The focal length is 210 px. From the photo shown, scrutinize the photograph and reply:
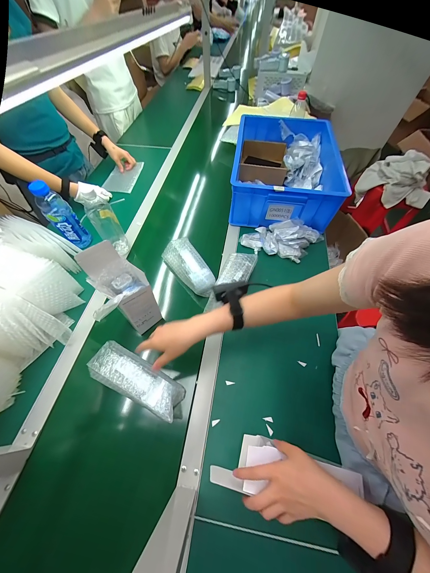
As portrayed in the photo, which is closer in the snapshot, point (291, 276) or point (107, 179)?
point (291, 276)

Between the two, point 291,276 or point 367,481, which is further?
point 291,276

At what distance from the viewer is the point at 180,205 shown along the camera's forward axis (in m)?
1.727

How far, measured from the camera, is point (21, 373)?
47.9cm

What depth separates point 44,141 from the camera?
2.259 ft

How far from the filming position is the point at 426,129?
1722 millimetres

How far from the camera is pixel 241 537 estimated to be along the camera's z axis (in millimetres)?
360

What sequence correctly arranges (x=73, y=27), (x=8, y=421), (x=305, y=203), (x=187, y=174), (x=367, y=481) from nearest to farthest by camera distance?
(x=367, y=481), (x=8, y=421), (x=305, y=203), (x=73, y=27), (x=187, y=174)

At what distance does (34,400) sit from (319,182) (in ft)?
3.488

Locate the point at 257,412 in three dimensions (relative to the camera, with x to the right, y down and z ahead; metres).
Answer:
(0.093, 0.276, 0.453)

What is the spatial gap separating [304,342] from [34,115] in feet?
3.425

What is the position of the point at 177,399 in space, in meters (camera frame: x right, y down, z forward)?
(-0.083, 0.252, 0.461)

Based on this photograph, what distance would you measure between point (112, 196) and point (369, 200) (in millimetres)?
1391

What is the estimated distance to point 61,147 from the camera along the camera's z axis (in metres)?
0.720

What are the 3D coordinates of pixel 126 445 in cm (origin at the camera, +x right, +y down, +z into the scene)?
(-33.5, 60.0, 78.3)

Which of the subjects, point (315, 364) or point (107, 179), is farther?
point (107, 179)

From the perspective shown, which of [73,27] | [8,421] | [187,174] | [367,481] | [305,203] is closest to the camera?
[367,481]

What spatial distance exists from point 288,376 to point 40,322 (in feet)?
1.969

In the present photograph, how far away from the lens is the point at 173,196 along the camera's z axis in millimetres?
1631

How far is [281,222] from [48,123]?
2.704 feet

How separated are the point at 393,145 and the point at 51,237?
2.488 m

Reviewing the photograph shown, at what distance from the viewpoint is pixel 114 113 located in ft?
3.365

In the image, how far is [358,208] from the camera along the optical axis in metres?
1.318
